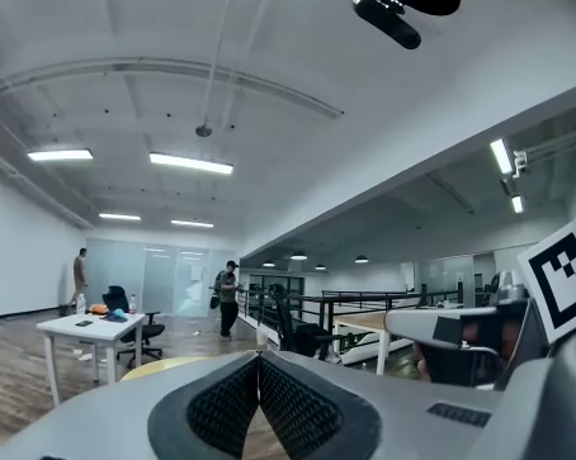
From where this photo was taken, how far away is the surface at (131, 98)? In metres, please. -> 1.98 m
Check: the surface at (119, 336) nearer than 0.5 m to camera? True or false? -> false
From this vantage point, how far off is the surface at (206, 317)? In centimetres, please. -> 508 cm
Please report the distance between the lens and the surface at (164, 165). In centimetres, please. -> 375 cm
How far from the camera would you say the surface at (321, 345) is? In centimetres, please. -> 144 cm
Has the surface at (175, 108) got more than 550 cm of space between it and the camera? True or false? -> false
